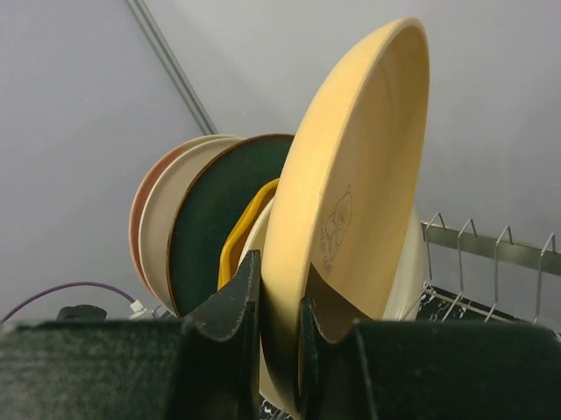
Of pixel x=175, y=185 and pixel x=533, y=241, the shallower in depth is pixel x=175, y=185.
Along the camera's viewing axis, pixel x=139, y=254 is 12 in out.
Looking at pixel x=175, y=52 and pixel x=353, y=336, the one further back is pixel x=175, y=52.
